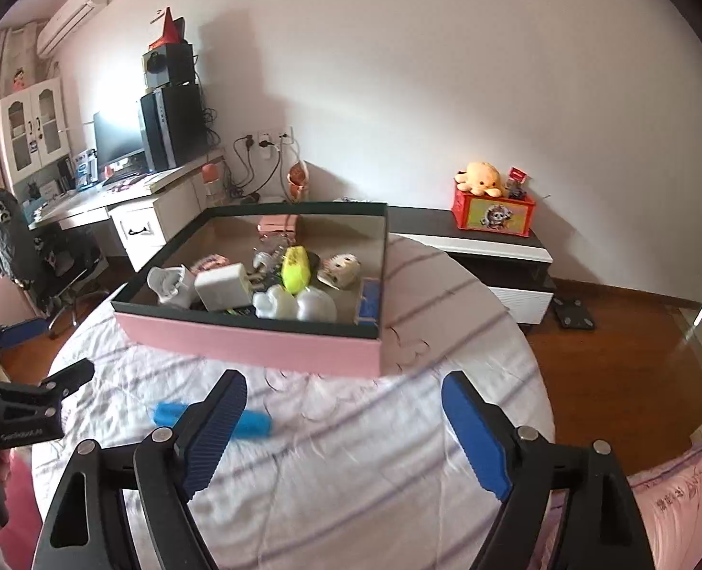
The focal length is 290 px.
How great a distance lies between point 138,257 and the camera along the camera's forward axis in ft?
3.339

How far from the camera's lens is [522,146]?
1.039m

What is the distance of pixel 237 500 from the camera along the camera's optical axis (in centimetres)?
14.5

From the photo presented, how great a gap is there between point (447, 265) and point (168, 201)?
1033mm

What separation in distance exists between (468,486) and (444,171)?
1.258 m

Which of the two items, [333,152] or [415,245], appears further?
[333,152]

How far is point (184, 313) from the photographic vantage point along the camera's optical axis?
219 millimetres

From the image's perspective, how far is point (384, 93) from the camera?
1026 mm

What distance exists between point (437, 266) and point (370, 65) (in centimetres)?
106.9

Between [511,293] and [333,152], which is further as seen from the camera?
[333,152]

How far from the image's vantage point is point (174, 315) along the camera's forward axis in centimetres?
22.2

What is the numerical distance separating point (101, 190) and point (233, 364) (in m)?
1.587

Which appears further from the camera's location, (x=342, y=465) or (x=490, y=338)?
(x=490, y=338)

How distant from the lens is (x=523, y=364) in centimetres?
22.6

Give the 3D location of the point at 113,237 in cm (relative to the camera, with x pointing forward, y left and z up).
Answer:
(168.6, 179.3, 39.2)

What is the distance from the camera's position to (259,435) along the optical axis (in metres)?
0.182

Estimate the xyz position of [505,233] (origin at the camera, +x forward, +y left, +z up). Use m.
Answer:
(1.088, -0.637, 0.217)

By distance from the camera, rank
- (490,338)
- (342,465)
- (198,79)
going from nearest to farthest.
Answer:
(342,465) < (490,338) < (198,79)

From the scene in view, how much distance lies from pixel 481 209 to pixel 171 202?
1.197 metres

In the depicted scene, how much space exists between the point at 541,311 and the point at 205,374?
1262mm

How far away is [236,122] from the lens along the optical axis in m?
1.157

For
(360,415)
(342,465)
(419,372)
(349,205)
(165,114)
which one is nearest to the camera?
(342,465)

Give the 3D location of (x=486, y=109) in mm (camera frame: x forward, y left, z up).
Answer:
(984, -571, 745)
